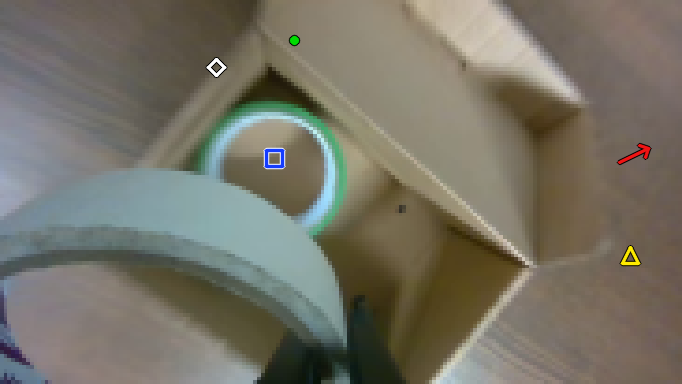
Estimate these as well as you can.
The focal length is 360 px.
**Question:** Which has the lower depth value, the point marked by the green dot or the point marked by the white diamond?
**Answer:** the point marked by the green dot

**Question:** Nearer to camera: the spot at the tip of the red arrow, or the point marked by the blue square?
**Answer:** the point marked by the blue square

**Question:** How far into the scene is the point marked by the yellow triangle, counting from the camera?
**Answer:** 33.1 cm

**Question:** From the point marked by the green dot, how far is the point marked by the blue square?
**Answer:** 11.1 cm

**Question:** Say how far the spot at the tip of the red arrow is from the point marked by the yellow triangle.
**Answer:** 9.8 cm

